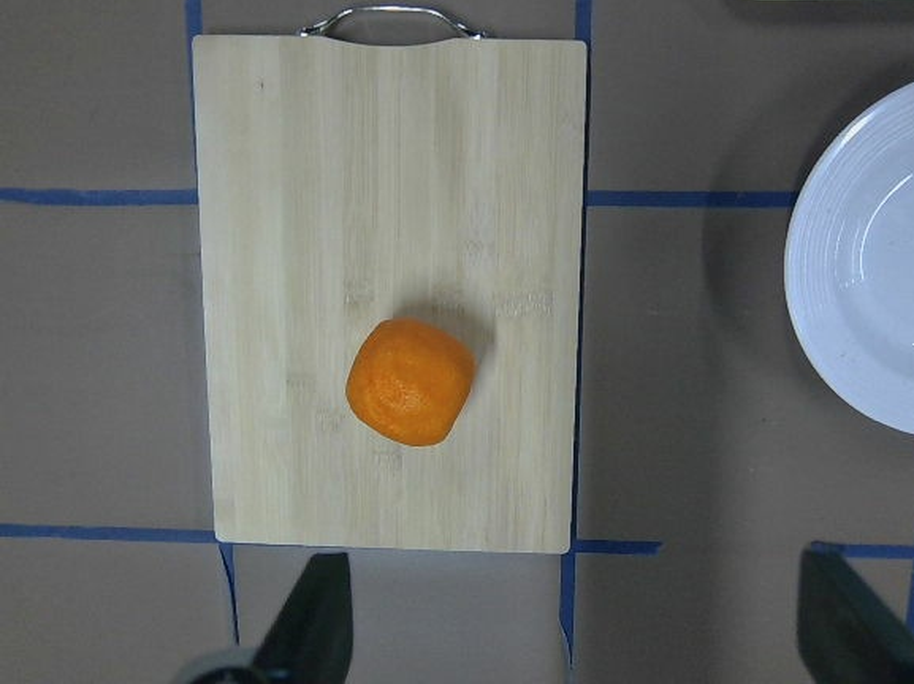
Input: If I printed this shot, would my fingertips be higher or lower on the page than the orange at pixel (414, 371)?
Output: lower
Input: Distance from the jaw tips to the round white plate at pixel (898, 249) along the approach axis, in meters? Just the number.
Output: 0.311
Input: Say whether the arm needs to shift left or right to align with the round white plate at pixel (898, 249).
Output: right
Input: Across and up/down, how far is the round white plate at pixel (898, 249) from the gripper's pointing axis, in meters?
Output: right by 0.229, up by 0.059
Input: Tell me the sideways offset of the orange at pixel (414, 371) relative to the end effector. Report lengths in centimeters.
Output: left by 6.9
